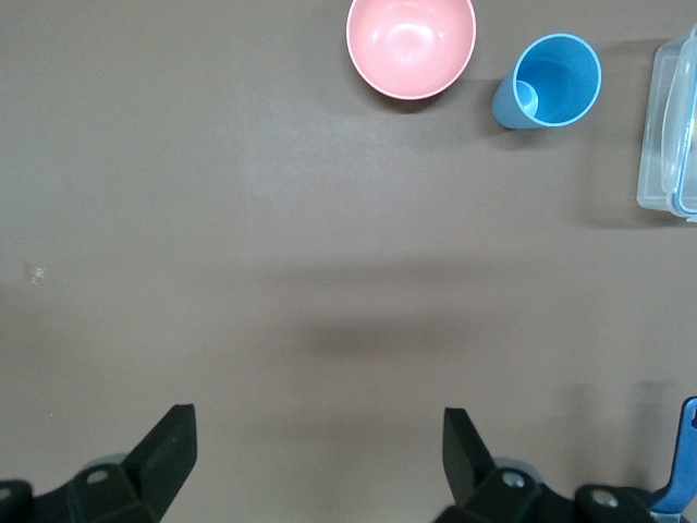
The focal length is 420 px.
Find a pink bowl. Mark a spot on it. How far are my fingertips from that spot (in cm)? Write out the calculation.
Where the fingertips would meet: pixel (323, 416), depth ≈ 16.4 cm
Pink bowl: pixel (412, 44), depth ≈ 47.6 cm
Forward = object depth - fingertip depth = 47.6 - 16.4 = 31.2 cm
Right of the fingertips ≈ 8.0 cm
Down from the fingertips ≈ -30.8 cm
Straight-line distance = √(forward² + right² + down²) = √(31.2² + 8.0² + (-30.8)²) = 44.6 cm
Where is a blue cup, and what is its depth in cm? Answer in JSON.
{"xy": [550, 82], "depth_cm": 45.9}
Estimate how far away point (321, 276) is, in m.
0.532
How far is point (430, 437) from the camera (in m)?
0.566
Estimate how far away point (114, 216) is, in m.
0.522
